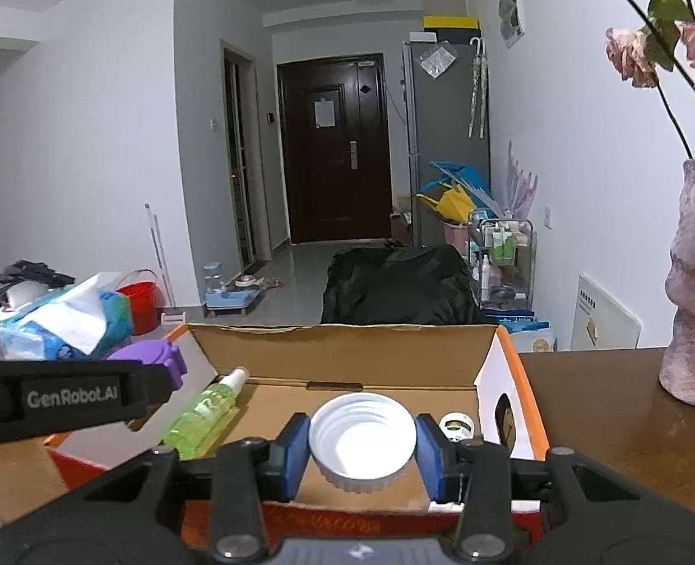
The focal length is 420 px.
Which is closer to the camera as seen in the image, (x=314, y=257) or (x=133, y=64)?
(x=133, y=64)

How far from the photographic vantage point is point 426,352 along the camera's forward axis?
388 millimetres

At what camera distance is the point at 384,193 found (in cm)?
455.2

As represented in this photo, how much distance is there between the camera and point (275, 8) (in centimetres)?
375.1

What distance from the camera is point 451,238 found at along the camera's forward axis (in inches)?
100.70

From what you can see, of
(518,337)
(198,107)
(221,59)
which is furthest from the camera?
(221,59)

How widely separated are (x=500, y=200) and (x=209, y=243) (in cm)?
201.1

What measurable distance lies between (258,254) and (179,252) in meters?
1.315

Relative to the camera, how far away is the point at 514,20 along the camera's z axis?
1.593 metres

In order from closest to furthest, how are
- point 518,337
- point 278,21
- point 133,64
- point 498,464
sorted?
point 498,464 → point 518,337 → point 133,64 → point 278,21

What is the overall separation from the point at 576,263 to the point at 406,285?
611 millimetres

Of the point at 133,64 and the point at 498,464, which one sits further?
the point at 133,64

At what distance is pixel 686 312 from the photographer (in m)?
0.312

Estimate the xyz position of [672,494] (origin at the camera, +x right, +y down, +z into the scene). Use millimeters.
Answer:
(247, 153, 212)

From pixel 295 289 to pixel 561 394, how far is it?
9.514 ft

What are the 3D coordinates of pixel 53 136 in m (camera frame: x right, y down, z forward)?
(-2.230, -1.174, 2.457)

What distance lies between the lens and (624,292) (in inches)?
37.34

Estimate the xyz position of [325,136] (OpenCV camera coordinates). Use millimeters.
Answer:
(-246, -1624, 4437)

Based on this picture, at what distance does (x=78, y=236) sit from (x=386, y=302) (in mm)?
2518

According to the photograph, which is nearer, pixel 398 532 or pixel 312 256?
pixel 398 532

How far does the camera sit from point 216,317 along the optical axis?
8.886 ft

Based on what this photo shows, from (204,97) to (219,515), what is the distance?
10.594ft

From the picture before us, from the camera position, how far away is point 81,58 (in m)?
2.270
